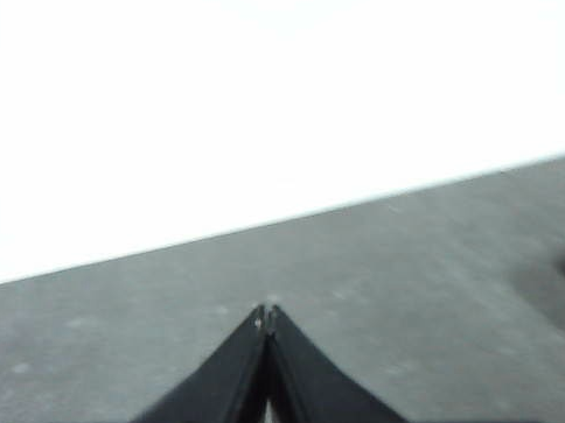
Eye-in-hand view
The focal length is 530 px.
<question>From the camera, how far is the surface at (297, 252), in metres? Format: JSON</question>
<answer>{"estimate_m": 0.729}</answer>
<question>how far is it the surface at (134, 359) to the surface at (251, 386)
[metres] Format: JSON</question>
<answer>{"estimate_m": 0.522}</answer>
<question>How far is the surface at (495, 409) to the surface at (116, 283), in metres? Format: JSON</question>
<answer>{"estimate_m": 0.497}</answer>
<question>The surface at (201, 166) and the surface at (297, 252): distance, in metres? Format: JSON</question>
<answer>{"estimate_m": 0.184}</answer>
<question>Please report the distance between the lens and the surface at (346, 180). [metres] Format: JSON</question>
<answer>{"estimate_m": 0.810}</answer>
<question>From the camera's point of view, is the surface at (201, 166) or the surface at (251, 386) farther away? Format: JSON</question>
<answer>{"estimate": "surface at (201, 166)"}</answer>
